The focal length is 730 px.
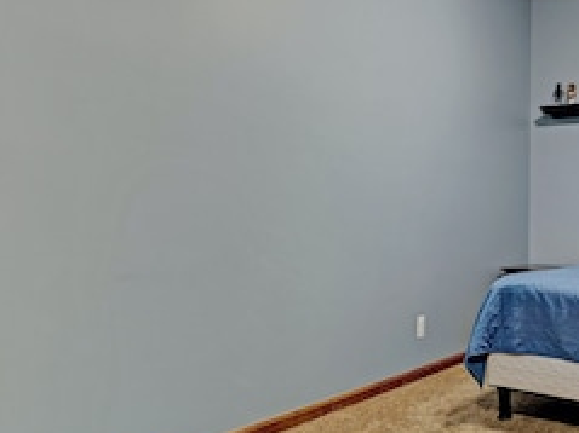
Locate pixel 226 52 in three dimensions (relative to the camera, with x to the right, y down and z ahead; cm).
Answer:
(-22, -61, 279)

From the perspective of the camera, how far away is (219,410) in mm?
2780

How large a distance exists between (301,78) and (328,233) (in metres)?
0.68

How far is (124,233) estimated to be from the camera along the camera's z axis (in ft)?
8.14

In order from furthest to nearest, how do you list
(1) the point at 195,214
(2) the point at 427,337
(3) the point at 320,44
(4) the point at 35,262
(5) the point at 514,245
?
(5) the point at 514,245 → (2) the point at 427,337 → (3) the point at 320,44 → (1) the point at 195,214 → (4) the point at 35,262

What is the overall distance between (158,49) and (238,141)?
46 centimetres

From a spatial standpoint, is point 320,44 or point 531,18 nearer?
point 320,44

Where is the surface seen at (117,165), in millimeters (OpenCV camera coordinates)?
(-525, -163, 2453)

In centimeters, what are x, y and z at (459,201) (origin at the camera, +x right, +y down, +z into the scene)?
(100, -8, 416)

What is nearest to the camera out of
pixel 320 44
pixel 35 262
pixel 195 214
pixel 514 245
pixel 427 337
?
pixel 35 262

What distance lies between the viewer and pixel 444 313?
405 cm

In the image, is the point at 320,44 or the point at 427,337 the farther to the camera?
the point at 427,337

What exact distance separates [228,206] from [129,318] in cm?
56

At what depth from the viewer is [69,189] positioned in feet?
7.66

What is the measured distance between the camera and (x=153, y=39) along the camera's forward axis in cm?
254

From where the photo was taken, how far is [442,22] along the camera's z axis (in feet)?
13.1

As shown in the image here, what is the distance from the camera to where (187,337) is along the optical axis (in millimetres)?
2670

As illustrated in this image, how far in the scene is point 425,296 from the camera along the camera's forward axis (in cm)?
388

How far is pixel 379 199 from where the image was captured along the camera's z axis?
3.53m

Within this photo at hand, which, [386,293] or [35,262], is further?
[386,293]

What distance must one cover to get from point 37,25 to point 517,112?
11.1 ft

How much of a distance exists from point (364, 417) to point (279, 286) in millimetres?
706

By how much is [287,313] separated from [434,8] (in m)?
1.95
